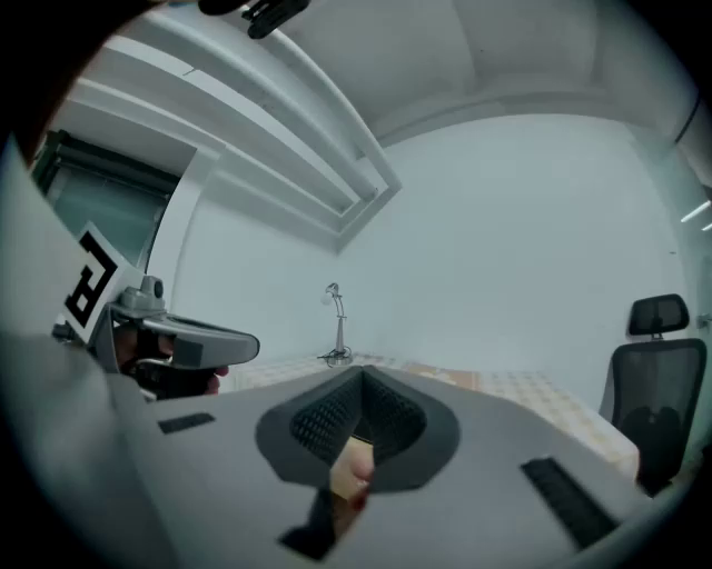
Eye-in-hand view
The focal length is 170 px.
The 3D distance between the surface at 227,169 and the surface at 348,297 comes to 105.8 centimetres.
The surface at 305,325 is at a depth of 97.4 centimetres.
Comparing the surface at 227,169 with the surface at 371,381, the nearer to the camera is the surface at 371,381.
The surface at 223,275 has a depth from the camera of 63.8 centimetres.
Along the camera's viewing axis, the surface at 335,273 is 123.3 centimetres out.
